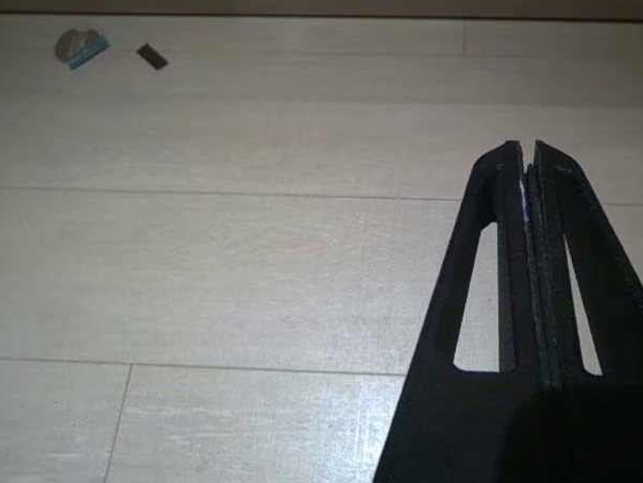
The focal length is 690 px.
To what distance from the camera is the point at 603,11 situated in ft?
2.569

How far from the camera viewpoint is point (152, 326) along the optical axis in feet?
2.614

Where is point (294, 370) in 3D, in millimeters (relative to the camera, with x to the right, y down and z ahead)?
(-22, 132, 744)

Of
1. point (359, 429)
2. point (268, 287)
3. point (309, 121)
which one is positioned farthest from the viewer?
point (309, 121)

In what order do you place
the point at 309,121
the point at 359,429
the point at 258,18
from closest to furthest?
the point at 359,429 → the point at 309,121 → the point at 258,18

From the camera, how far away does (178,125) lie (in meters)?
0.879

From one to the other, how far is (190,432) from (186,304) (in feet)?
0.439

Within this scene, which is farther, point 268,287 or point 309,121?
point 309,121

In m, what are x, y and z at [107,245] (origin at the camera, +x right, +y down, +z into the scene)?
(-0.233, 0.002, 0.843)

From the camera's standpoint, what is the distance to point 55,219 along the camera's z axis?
86.8cm

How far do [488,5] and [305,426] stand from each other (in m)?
0.530

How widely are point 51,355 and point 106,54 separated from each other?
381 mm

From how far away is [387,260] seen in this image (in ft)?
2.505

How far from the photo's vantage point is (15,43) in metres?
0.972

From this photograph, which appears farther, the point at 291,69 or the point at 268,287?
the point at 291,69

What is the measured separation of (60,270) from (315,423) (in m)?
0.341

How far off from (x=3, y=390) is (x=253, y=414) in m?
0.268

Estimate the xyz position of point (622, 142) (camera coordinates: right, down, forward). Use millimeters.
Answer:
(348, -115, 748)

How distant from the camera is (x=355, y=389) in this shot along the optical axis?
0.724 meters

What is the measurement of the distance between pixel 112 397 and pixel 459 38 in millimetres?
566

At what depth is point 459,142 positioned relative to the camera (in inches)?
31.18

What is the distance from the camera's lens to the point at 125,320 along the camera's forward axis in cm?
80.7

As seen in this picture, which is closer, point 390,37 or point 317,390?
point 317,390
